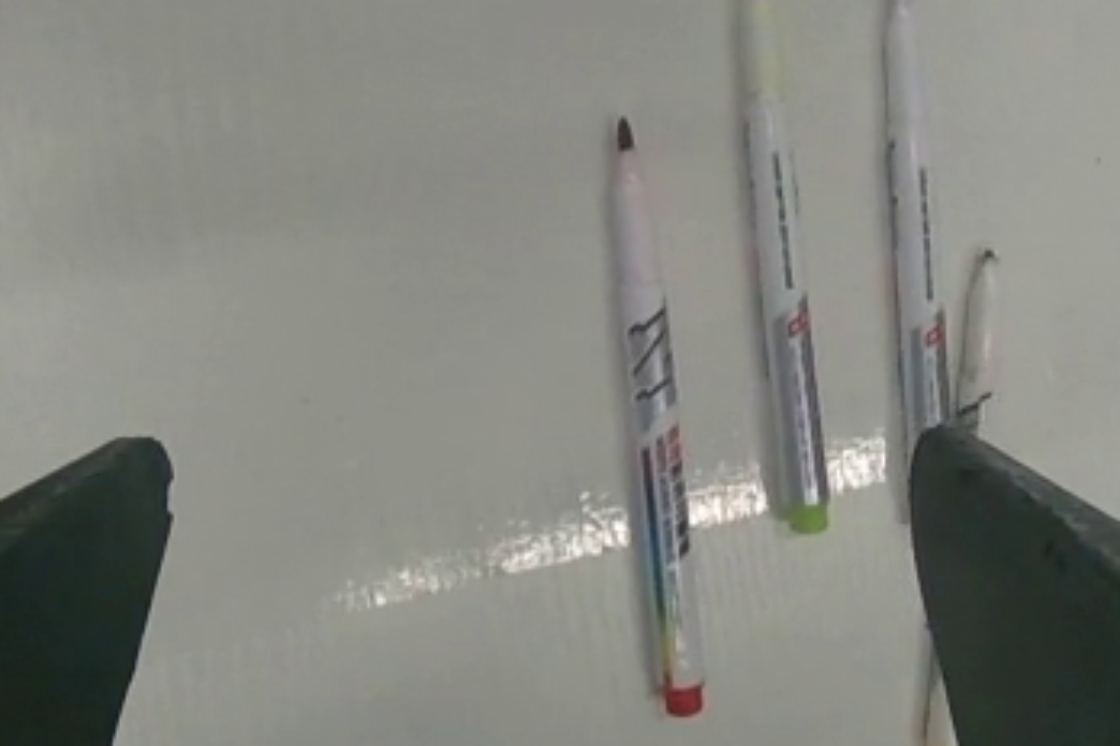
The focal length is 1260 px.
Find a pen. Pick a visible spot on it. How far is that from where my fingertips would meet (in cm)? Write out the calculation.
Where the fingertips would meet: at (535, 456), depth: about 14.8 cm
Pen: at (642, 300), depth: about 27.7 cm
Forward = object depth - fingertip depth = 27.7 - 14.8 = 12.9 cm
Right of the fingertips: about 1.6 cm
Down from the fingertips: about -1.3 cm
Total distance = sqrt(forward^2 + right^2 + down^2) = sqrt(12.9^2 + 1.6^2 + (-1.3)^2) = 13.1 cm
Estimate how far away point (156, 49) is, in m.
0.24
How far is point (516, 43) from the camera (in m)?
0.26
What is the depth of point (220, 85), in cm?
24.7
